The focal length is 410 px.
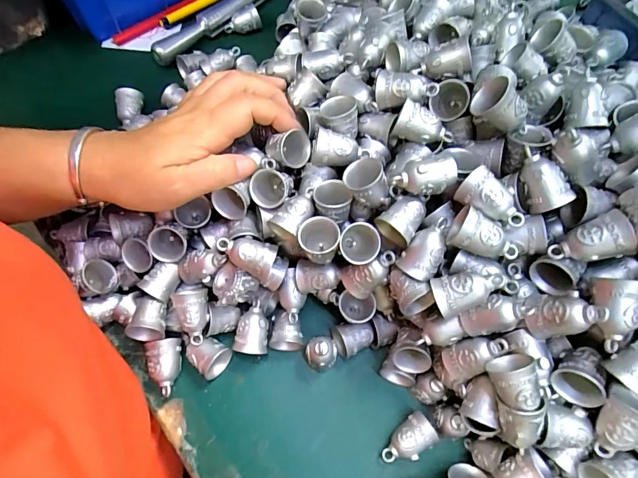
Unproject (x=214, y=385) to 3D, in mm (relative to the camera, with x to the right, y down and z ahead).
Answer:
(-74, 104, 292)

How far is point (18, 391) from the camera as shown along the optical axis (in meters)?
0.186

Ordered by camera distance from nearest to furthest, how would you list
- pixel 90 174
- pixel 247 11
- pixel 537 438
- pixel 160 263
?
pixel 537 438, pixel 90 174, pixel 160 263, pixel 247 11

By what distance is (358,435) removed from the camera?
284 millimetres

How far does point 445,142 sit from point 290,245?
12.4 centimetres

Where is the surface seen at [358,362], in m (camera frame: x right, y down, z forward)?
(0.029, 0.092, 0.304)

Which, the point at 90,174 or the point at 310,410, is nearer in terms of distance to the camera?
the point at 90,174

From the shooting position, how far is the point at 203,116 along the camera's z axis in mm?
253

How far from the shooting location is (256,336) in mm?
283

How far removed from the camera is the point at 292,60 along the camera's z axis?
29.8cm

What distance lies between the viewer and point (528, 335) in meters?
0.230

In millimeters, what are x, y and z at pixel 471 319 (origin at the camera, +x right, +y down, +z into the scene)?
(88, 46, 236)

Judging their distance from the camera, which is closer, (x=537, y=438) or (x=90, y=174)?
(x=537, y=438)

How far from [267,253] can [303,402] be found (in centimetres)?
11.5

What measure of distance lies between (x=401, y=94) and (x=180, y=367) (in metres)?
0.236

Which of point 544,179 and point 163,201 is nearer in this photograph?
point 544,179

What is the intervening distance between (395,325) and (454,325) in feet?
0.196

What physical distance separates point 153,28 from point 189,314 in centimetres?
32.1

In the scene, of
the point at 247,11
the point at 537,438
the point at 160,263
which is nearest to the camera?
the point at 537,438

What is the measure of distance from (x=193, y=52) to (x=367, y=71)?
0.189 metres

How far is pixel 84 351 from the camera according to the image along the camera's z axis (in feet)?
0.740

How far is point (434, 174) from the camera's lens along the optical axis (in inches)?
9.10

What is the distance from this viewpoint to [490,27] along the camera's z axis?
300 millimetres
